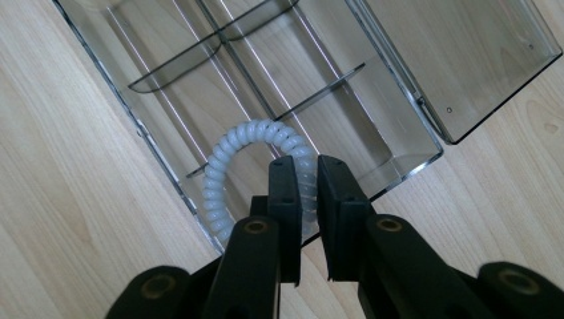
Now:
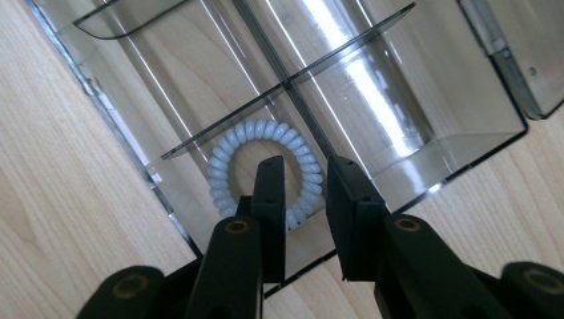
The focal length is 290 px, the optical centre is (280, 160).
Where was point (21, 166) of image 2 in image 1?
[82, 185]
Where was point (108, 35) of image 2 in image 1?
[147, 90]
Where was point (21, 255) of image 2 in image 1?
[80, 252]
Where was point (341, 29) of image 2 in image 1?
[314, 81]
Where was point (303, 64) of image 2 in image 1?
[288, 106]
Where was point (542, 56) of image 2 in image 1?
[471, 94]
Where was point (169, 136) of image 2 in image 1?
[190, 161]
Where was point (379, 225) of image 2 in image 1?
on the gripper
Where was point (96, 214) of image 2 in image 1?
[135, 220]
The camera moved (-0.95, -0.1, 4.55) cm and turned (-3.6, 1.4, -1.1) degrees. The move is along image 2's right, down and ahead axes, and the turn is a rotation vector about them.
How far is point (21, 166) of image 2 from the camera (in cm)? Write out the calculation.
Same point in image 1: (82, 185)
Lens distortion: small
Without the rotation = (82, 185) rotated by (3.6, -1.4, 1.1) degrees = (72, 163)
Shift in x = 72 − 21 = 51 px
Pixels from centre = 72 − 280 = -208 px
Depth = (focal length × move right − pixels from centre × move ahead) / shift = (290 × (-0.95) − (-208) × 4.55) / 51 = (-275.5 − (-946.4)) / 51 = 670.9 / 51 = 13.2 cm
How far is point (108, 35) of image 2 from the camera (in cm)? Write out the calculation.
Same point in image 1: (147, 90)
Lens distortion: small
Without the rotation = (147, 90) rotated by (3.6, -1.4, 1.1) degrees = (137, 67)
Shift in y = 67 − 35 = 32 px
Pixels from centre = 67 − 160 = -93 px
Depth = (focal length × move down − pixels from centre × move ahead) / shift = (290 × (-0.1) − (-93) × 4.55) / 32 = (-29 − (-423.15)) / 32 = 394.15 / 32 = 12.3 cm
